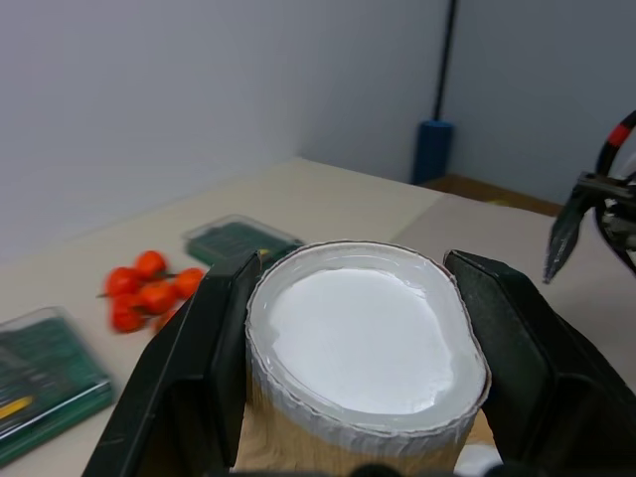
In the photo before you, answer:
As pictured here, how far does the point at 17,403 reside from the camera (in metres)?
0.31

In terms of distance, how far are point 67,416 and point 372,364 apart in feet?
1.11

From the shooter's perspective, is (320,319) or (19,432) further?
(19,432)

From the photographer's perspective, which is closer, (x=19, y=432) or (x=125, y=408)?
(x=125, y=408)

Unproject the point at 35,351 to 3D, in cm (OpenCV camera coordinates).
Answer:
(-25.9, 10.3, 35.6)

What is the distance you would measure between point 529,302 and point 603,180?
251 millimetres

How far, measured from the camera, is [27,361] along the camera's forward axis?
34.4 cm

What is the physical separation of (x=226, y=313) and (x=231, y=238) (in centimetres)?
51.2

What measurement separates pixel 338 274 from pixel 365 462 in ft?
0.14

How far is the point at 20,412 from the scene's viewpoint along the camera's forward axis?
30.0cm

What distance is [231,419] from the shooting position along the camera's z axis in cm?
6.6

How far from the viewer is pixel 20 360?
1.132 feet

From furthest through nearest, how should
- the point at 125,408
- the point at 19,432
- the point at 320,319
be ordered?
the point at 19,432
the point at 320,319
the point at 125,408

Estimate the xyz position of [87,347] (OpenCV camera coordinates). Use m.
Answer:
(-0.230, 0.108, 0.390)

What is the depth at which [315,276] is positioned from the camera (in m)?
0.10

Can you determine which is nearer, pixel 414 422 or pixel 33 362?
pixel 414 422

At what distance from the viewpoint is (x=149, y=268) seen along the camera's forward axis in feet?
1.58

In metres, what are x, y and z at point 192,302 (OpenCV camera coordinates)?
(-0.024, 0.012, 0.074)

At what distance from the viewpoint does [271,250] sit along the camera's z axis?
0.54 meters

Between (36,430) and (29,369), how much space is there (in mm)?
62

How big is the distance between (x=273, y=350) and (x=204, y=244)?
1.649 ft

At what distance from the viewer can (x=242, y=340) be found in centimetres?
7.9

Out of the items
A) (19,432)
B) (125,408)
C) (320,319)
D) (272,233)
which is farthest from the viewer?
(272,233)
